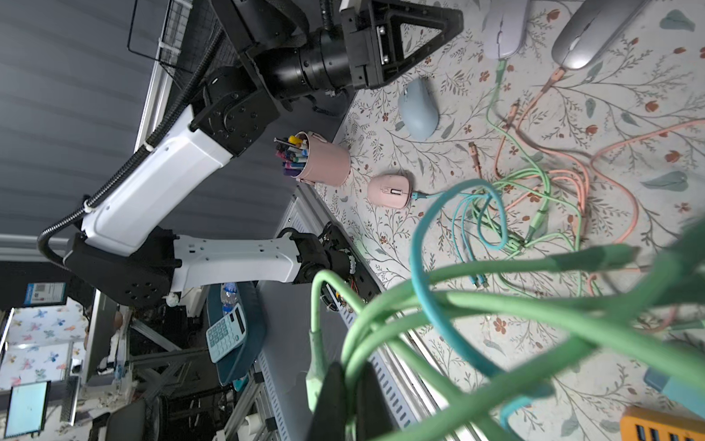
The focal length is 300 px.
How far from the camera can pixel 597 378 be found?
0.33 m

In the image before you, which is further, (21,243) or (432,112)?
(21,243)

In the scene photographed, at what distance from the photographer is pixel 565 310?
0.203 feet

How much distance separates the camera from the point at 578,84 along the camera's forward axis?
372mm

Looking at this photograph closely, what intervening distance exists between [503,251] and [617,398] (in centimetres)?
18.2

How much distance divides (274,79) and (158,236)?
0.26 m

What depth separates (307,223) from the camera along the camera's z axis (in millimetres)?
814

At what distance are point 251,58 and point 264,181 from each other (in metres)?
0.54

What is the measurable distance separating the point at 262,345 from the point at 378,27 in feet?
2.86

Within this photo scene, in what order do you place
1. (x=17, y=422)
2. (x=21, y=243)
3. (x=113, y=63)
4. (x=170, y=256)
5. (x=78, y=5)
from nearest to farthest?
1. (x=170, y=256)
2. (x=78, y=5)
3. (x=113, y=63)
4. (x=21, y=243)
5. (x=17, y=422)

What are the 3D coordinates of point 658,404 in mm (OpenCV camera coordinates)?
(301, 168, 298)

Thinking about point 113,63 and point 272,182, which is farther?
point 272,182

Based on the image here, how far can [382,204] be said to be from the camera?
22.44 inches

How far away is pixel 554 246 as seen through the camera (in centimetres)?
37.5

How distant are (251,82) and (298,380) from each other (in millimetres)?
676

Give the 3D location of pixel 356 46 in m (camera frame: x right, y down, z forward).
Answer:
(0.004, -0.139, 0.253)

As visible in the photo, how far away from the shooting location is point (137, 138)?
1.950 ft

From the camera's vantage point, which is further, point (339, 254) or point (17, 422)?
point (17, 422)

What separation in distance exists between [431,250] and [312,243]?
0.22 metres

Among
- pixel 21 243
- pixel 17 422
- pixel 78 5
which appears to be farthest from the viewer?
pixel 17 422

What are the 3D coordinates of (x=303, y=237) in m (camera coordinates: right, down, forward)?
(-0.093, 0.030, 0.576)

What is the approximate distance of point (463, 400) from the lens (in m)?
0.06

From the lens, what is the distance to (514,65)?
43.5 cm
